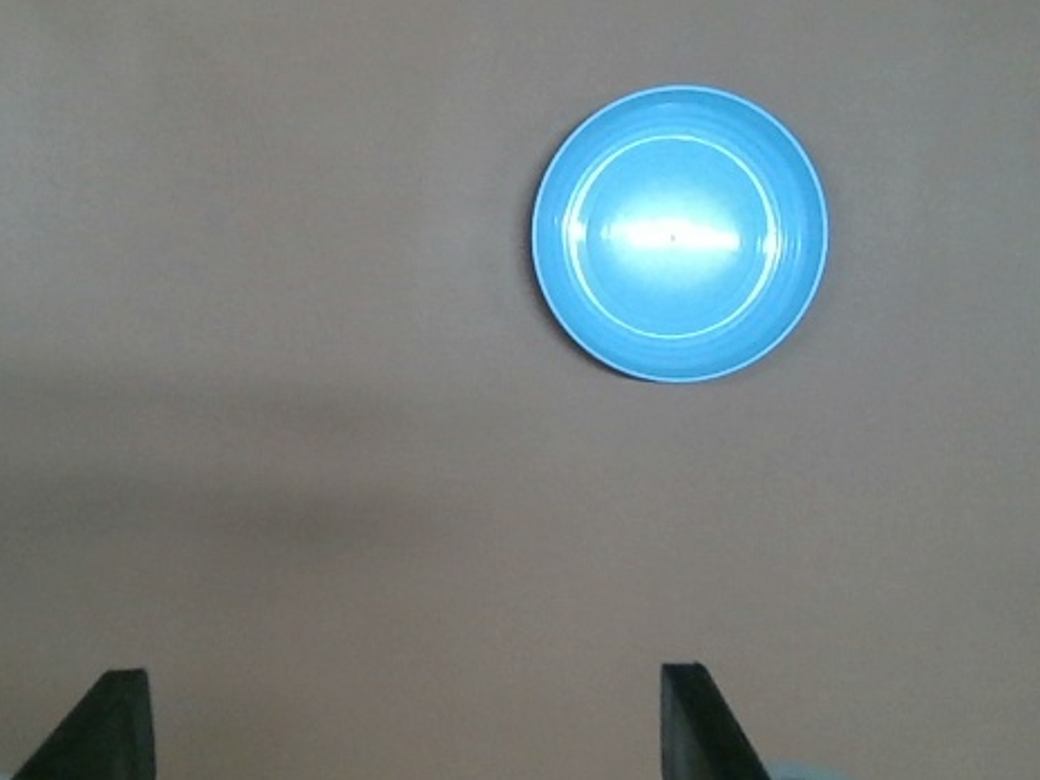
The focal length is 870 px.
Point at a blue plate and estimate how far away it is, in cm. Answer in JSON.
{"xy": [681, 220], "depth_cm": 59.2}
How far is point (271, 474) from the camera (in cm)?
61.8
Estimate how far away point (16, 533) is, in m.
0.63
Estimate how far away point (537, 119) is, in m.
0.59
